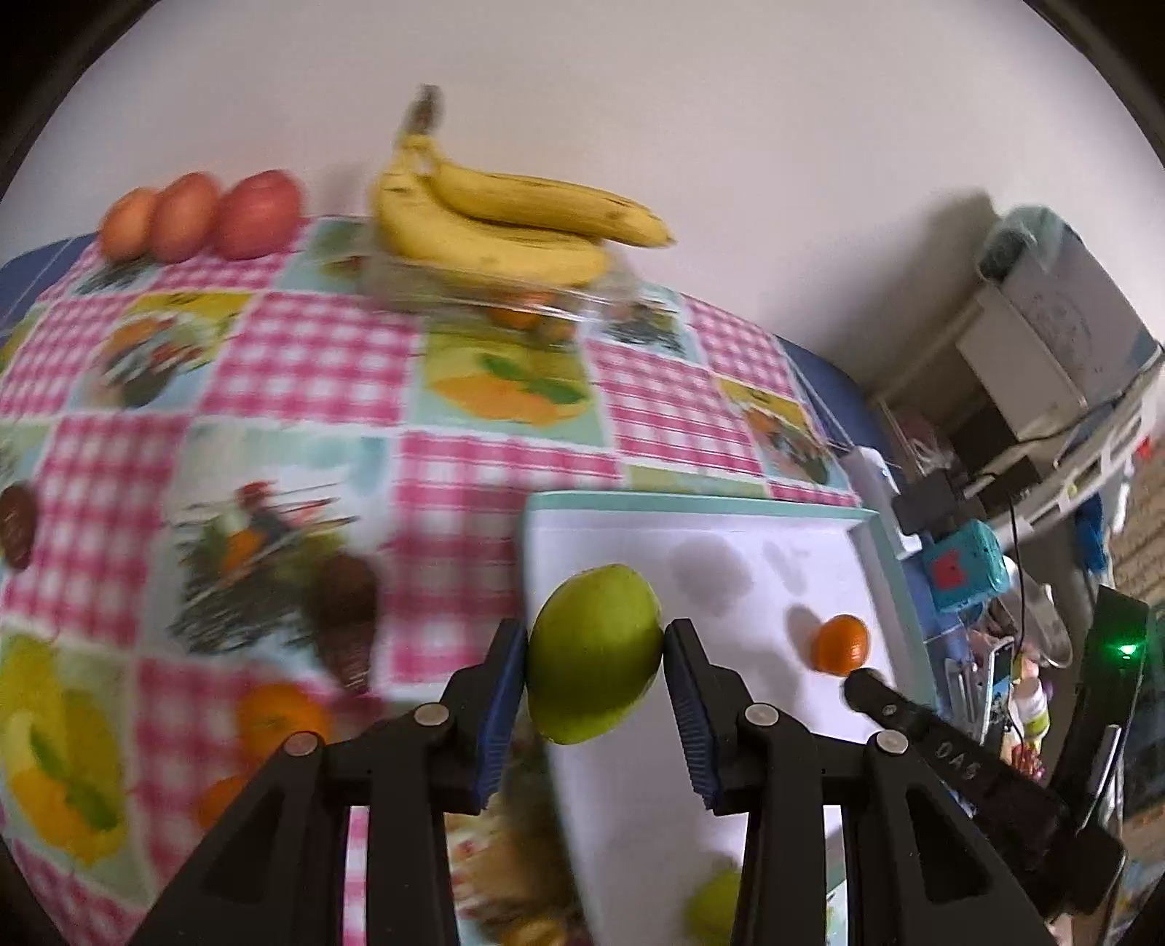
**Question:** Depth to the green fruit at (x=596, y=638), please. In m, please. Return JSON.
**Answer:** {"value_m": 0.10}

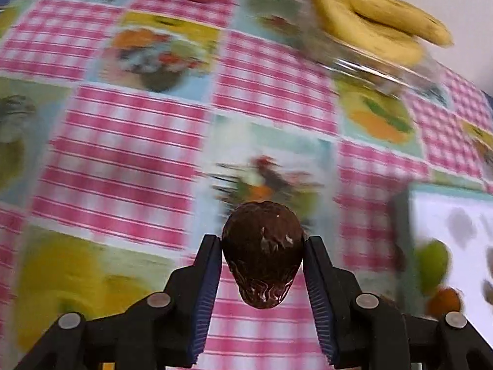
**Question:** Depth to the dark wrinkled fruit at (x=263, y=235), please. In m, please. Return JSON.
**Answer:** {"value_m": 0.11}

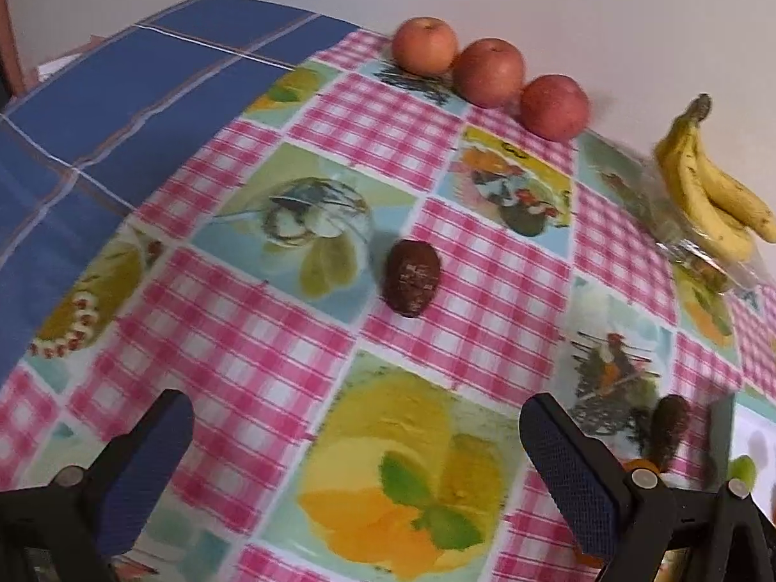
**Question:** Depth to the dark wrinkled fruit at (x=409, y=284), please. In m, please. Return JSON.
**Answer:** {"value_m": 0.21}

